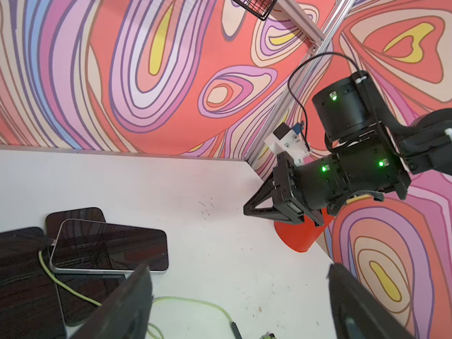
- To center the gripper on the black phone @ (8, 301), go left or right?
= left
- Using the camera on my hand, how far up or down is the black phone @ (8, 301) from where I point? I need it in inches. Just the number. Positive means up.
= -6.0
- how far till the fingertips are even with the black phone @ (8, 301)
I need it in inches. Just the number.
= 3.3
